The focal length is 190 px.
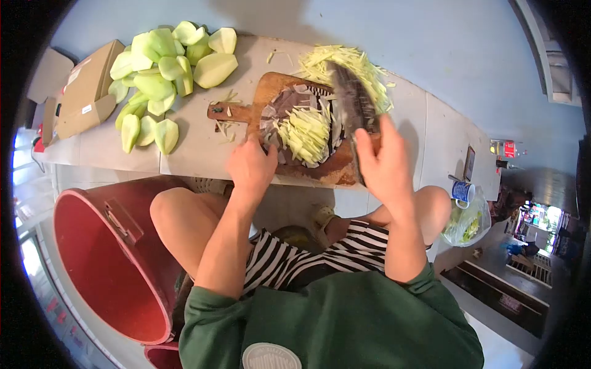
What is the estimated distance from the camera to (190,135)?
38.2 cm

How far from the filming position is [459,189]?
23.48 inches

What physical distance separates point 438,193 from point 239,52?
0.62 metres

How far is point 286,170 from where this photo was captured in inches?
16.77

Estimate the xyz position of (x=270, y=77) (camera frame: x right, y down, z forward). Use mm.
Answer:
(-76, -241, 381)

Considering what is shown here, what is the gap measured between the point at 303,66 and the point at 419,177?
523 mm

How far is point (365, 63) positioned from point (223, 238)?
0.51 metres

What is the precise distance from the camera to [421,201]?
15.59 inches

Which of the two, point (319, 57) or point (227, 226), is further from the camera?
point (319, 57)

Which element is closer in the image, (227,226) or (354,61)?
(227,226)

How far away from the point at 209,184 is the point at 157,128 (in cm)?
35.9

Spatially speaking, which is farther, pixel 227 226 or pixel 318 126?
pixel 318 126

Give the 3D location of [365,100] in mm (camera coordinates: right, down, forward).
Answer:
(77, -103, 210)

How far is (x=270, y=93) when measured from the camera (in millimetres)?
388

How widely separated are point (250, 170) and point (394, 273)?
12.73 inches

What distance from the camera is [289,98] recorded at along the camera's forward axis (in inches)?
15.37

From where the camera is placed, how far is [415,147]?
0.55 m

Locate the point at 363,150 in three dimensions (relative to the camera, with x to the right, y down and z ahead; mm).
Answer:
(79, -43, 238)

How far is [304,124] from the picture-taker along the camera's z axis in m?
0.39

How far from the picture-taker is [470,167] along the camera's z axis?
653 mm

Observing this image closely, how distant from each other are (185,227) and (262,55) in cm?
42.3
